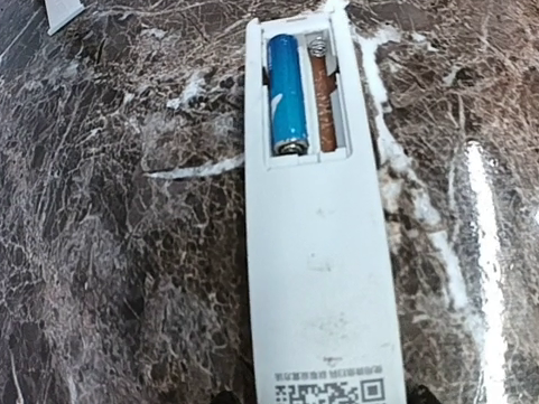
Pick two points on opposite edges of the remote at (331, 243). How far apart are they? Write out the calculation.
True size ≈ 3.5 cm
Edges: (246, 252), (386, 238)
Size in the image = √((386 − 246)² + (252 − 238)²) = 141 px
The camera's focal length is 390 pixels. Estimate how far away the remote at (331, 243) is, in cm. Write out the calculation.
Distance from the camera = focal length × true size / size in the image = 390 × 3.5 / 141 = 9.7 cm
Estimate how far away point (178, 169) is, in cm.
13.0
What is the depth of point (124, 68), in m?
0.153
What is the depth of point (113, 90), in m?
0.150
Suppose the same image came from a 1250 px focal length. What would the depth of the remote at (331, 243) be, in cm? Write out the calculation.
Distance from the camera = focal length × true size / size in the image = 1250 × 3.5 / 141 = 31.0 cm
